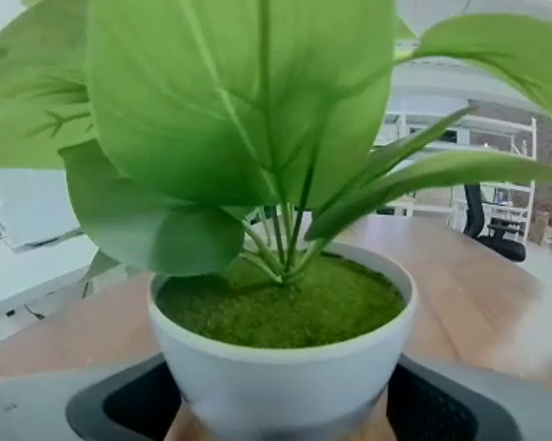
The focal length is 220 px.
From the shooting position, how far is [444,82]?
258.9cm

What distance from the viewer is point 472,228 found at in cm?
151.9

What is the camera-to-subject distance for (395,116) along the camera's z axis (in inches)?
104.37

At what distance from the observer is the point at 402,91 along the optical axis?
3105 mm
